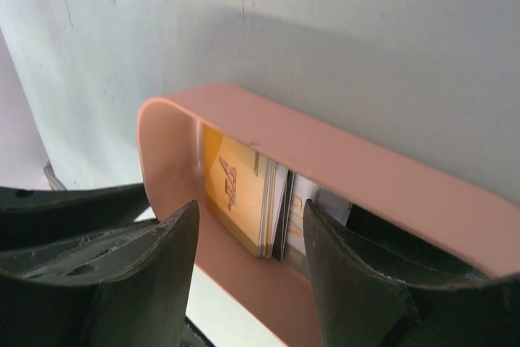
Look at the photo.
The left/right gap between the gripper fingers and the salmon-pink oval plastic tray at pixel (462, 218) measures 61 mm to the right.
